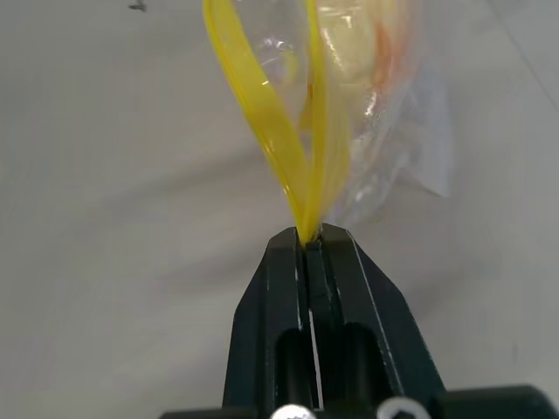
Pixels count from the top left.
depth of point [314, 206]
8.7 centimetres
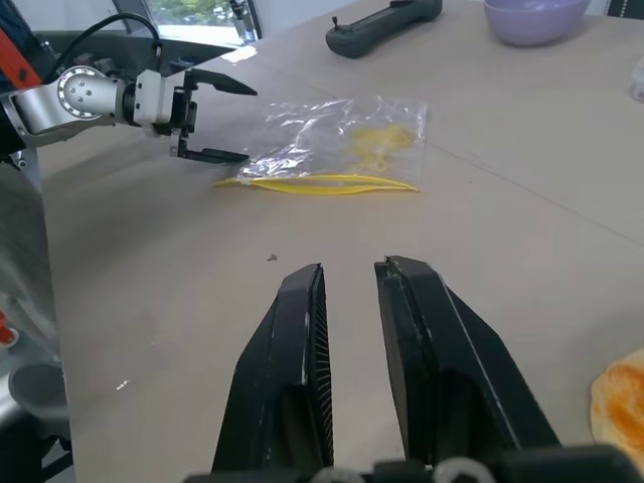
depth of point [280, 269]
30.7 centimetres
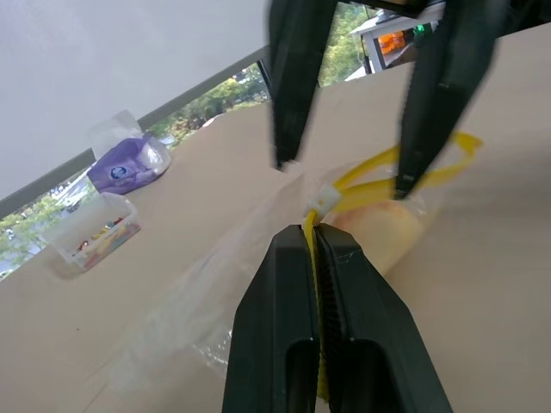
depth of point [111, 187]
51.1 centimetres
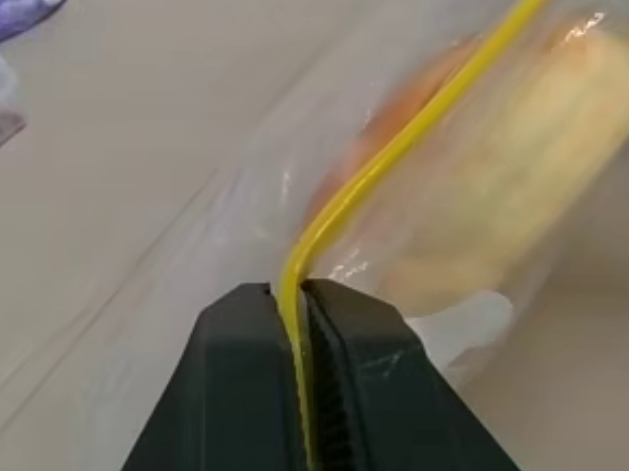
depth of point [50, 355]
26.7 centimetres
